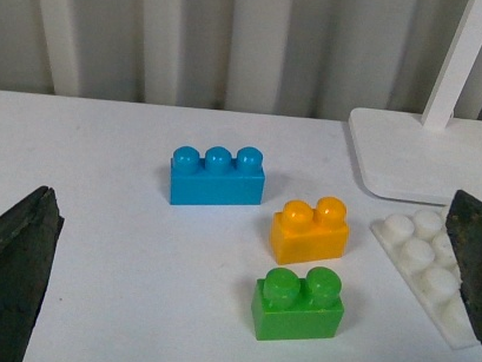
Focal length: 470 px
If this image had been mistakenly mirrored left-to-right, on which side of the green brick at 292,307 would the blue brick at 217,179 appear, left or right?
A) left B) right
B
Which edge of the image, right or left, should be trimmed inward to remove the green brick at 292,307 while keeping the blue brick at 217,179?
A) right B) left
A
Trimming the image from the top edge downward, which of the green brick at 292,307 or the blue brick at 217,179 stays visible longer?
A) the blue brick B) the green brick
B
